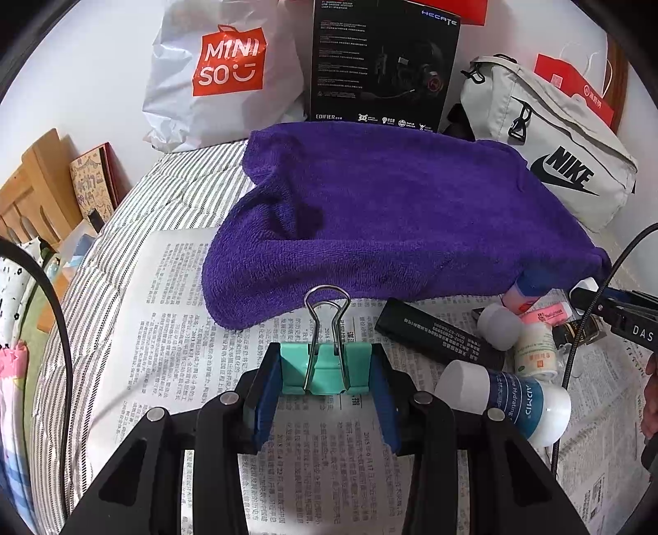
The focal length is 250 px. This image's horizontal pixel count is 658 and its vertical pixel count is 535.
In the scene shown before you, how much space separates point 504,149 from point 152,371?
45.5 cm

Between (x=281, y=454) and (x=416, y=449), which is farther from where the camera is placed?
(x=281, y=454)

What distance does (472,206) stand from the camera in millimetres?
211

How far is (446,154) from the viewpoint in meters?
0.260

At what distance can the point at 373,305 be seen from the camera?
146mm

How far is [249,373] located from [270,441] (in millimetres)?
38

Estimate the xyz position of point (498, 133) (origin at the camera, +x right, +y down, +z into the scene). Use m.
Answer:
(0.259, -0.229, 0.261)

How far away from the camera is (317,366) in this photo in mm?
109

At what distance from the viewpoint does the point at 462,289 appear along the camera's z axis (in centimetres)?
14.6

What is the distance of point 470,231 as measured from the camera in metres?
0.187

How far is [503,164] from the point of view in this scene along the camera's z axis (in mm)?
257

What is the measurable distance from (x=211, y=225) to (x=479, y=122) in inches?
16.76

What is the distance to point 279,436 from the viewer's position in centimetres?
10.0

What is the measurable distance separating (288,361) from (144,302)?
11.0cm

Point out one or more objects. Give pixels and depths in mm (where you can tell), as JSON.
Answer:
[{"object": "newspaper", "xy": [164, 329], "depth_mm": 128}, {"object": "black bar", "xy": [432, 333], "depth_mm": 124}, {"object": "teal binder clip", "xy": [324, 364], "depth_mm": 109}, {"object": "black headset box", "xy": [382, 61]}, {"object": "white-and-blue tube", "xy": [506, 395], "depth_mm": 80}, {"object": "small white bottle", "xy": [532, 345], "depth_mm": 104}]

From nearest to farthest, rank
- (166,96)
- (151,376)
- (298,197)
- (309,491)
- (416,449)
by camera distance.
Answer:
1. (416,449)
2. (309,491)
3. (151,376)
4. (298,197)
5. (166,96)

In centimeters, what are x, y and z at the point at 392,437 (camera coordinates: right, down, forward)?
(2.0, 4.6, 6.5)

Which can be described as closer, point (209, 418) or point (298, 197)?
point (209, 418)
